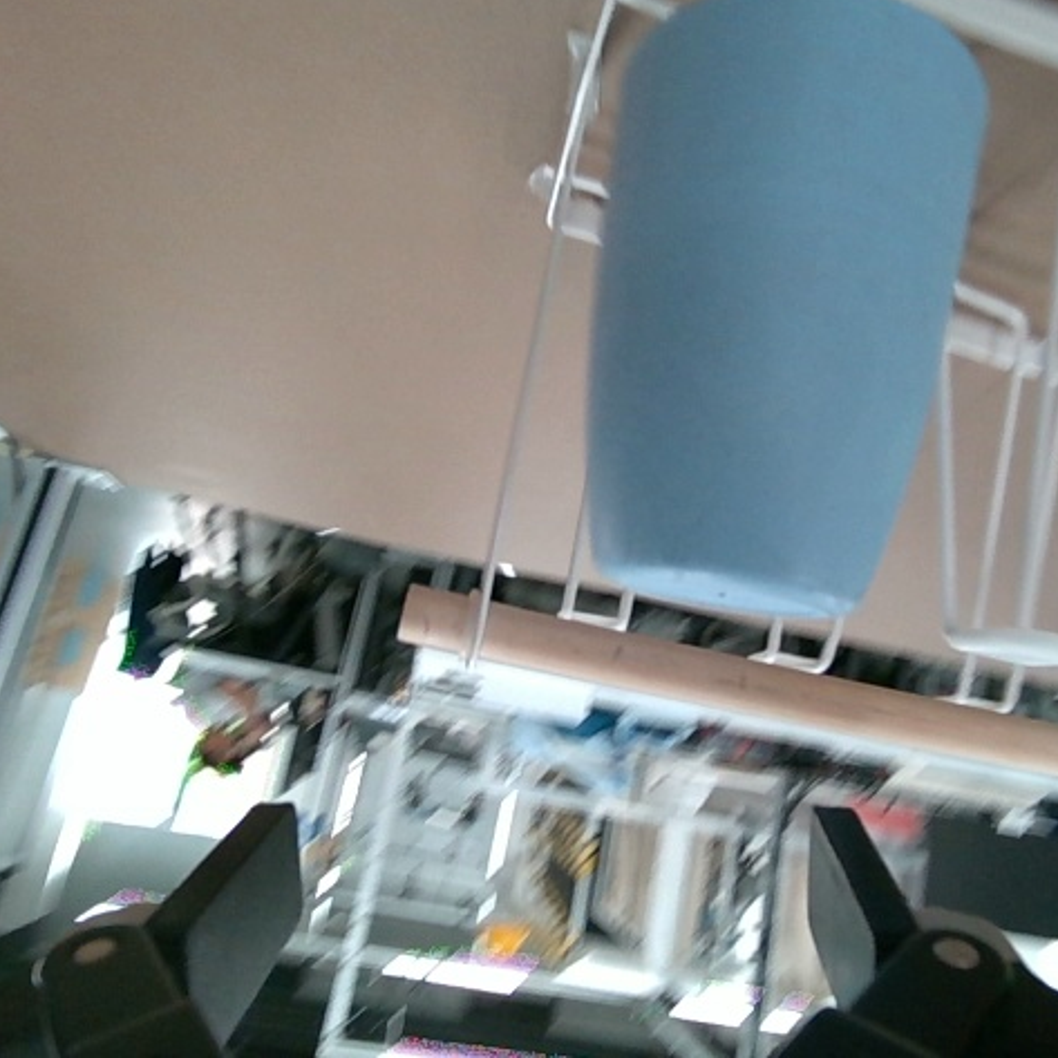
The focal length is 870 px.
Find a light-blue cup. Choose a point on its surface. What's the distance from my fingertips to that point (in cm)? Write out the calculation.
Where the fingertips would meet: at (554, 858), depth ~ 16.4 cm
Light-blue cup: at (781, 320), depth ~ 15.4 cm
Ahead = object depth - fingertip depth = 15.4 - 16.4 = -1.0 cm
Right of the fingertips ~ 4.1 cm
Down from the fingertips ~ -10.0 cm
Straight-line distance = sqrt(ahead**2 + right**2 + down**2) = sqrt((-1.0)**2 + 4.1**2 + (-10.0)**2) = 10.9 cm
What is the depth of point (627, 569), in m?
0.16
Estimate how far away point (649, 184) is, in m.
0.17
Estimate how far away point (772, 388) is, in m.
0.15
